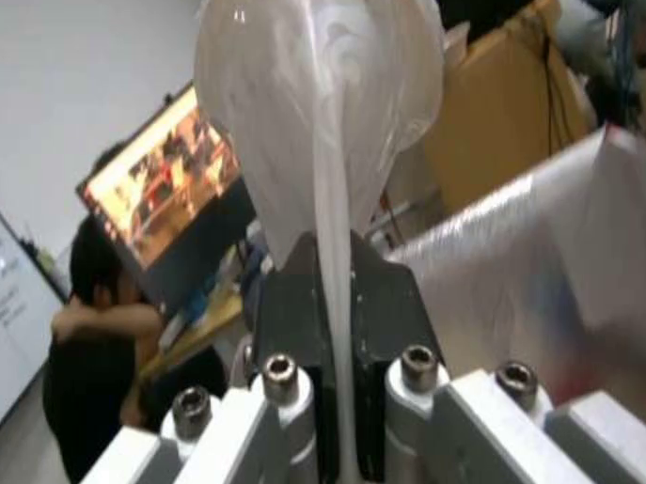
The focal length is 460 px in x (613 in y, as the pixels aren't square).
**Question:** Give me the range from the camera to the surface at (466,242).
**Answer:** Roughly 1.1 ft.

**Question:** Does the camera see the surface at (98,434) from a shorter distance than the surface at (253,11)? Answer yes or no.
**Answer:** No.

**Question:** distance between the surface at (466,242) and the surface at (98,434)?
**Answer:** It comes to 4.7 ft.

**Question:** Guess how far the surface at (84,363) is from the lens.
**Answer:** The camera is 4.5 ft from the surface at (84,363).

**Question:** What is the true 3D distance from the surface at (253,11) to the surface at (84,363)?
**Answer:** Estimated: 4.8 ft.

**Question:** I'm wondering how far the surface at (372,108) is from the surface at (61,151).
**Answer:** roughly 10.3 ft

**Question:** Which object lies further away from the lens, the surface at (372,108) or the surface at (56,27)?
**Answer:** the surface at (56,27)

